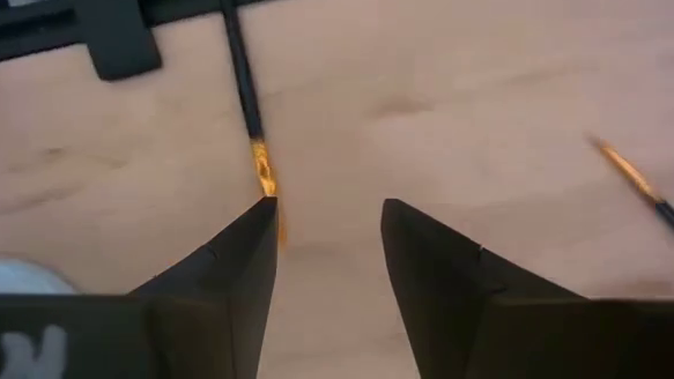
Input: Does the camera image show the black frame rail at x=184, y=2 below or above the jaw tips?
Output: above
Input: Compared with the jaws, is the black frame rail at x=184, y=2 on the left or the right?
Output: left
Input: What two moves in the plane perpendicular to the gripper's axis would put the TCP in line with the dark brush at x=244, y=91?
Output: 3.4 centimetres left / 3.3 centimetres up
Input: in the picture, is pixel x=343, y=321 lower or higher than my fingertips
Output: lower
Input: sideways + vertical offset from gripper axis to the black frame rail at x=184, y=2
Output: 5.9 centimetres left / 6.8 centimetres up
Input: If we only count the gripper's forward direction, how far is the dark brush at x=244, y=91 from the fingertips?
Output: 6.1 centimetres
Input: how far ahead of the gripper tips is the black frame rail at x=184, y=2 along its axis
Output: 7.5 centimetres
